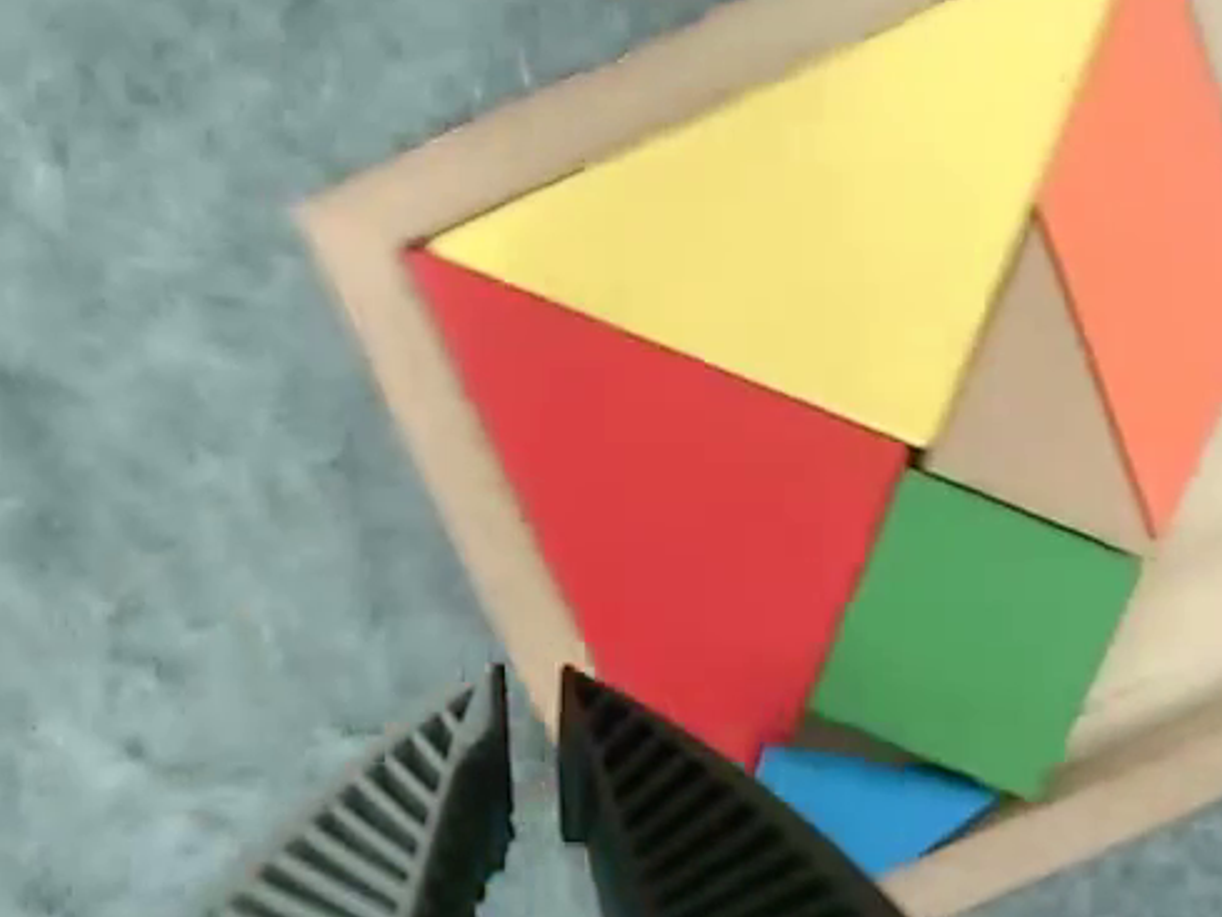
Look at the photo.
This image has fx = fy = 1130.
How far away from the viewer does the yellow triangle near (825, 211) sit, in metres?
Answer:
Close to 0.137 m.
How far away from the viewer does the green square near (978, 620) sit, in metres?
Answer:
Close to 0.146 m.
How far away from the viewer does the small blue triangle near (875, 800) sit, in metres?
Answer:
Close to 0.153 m.
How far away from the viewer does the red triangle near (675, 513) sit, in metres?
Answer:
Close to 0.143 m.
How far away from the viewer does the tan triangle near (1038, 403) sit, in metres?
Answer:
Close to 0.143 m.
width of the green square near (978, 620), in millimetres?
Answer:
It's about 34 mm across.
